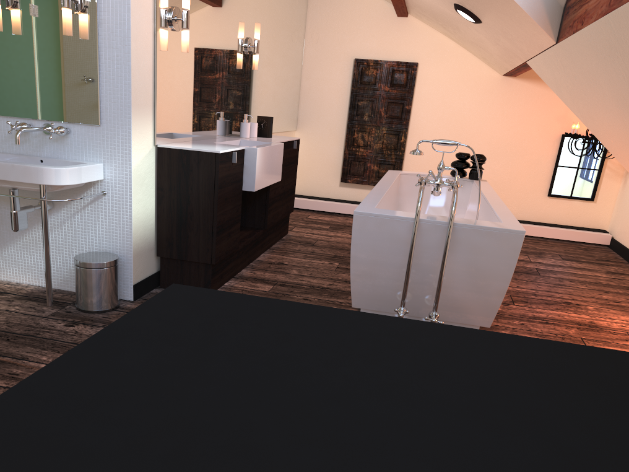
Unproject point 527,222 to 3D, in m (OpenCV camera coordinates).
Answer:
(2.21, -0.14, 5.72)

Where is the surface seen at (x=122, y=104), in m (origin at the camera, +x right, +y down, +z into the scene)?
(-0.96, -0.66, 2.77)

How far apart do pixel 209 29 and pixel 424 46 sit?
2859mm

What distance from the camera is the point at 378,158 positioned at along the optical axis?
5.94m

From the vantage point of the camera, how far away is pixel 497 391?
2.47ft

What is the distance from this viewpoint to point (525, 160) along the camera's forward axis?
5.69 metres

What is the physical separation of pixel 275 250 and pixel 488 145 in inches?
108

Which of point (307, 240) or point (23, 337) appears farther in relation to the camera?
point (307, 240)

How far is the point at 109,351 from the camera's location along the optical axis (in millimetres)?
773

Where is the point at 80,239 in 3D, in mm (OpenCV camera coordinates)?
(-1281, 19, 3004)

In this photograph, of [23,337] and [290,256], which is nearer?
[23,337]

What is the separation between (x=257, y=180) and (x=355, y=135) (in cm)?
272

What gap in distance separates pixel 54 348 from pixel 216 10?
235 centimetres

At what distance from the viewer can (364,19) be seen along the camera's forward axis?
575 centimetres

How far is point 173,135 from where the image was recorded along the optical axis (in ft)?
10.5

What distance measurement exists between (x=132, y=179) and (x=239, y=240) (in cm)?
104

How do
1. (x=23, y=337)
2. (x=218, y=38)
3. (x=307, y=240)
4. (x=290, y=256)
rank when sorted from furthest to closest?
(x=307, y=240), (x=290, y=256), (x=218, y=38), (x=23, y=337)

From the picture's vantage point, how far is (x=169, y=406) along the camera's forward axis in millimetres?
652

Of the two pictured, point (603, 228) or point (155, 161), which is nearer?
point (155, 161)

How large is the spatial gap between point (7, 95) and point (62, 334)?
129 cm

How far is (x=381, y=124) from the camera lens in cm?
586

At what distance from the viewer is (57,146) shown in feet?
9.49

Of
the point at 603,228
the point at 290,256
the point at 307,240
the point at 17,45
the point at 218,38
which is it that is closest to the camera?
the point at 17,45
